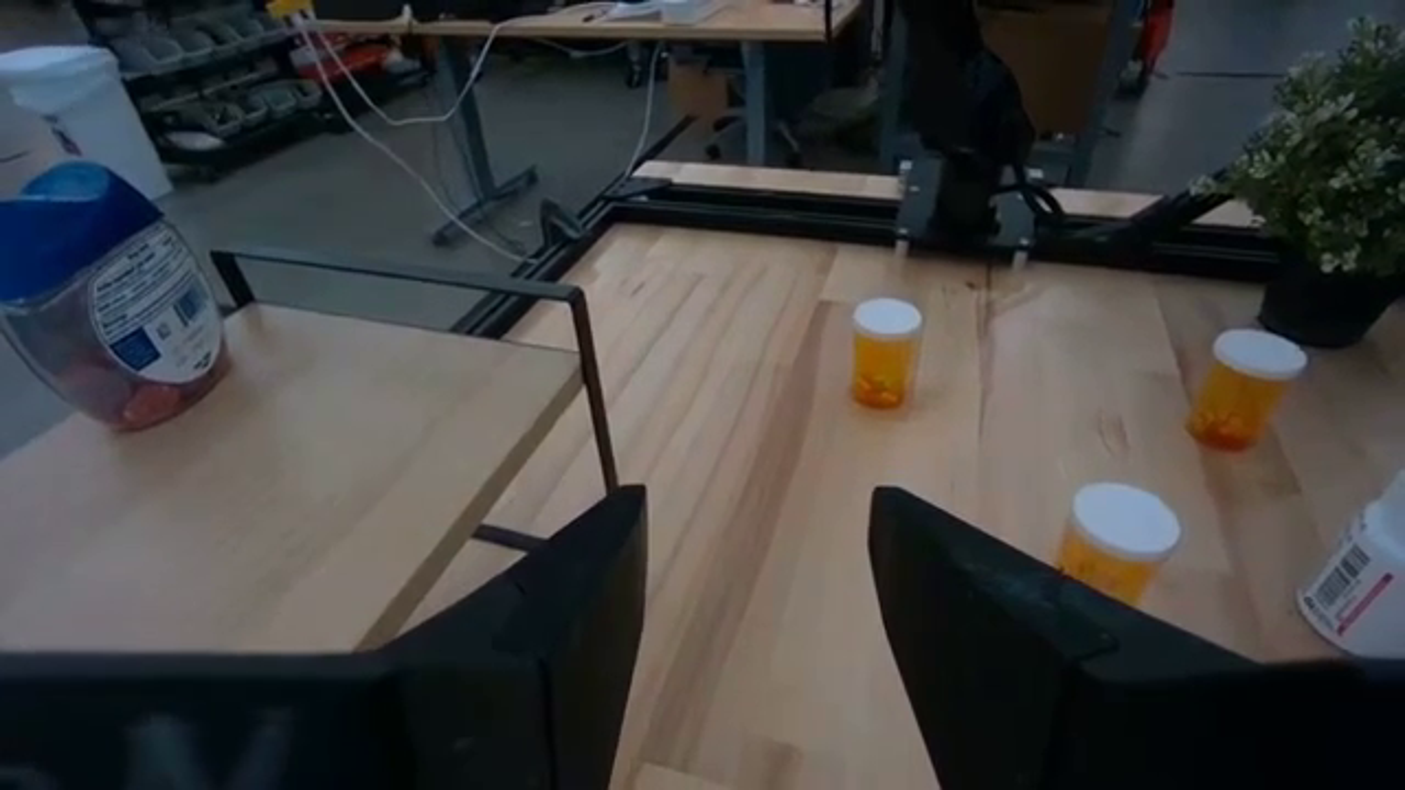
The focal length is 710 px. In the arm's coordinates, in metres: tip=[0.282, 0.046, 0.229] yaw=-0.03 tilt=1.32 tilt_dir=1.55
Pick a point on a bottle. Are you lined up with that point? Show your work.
Bottle: at (108, 288)
Going straight down, the gripper lands: below the picture
Gap right in the picture: about -0.226 m
Gap up in the picture: about 0.150 m
Picture right, in the arm's axes = (cos(yaw), sin(yaw)) = (cos(-0.03), sin(-0.03)) = (1.000, -0.030)
Picture up, in the arm's axes = (-sin(yaw), cos(yaw)) = (0.030, 1.000)
Move = gap right * picture right + gap up * picture up = -0.226 * (1.000, -0.030) + 0.150 * (0.030, 1.000) = (-0.222, 0.157) m
Target = tip + move = (0.282, 0.046) + (-0.222, 0.157) = (0.060, 0.203) m
Distance to move = sqrt((-0.222)^2 + 0.157^2) = 0.272 m
Lined up (within 0.02 m)? 0.272 >= 0.02, so no
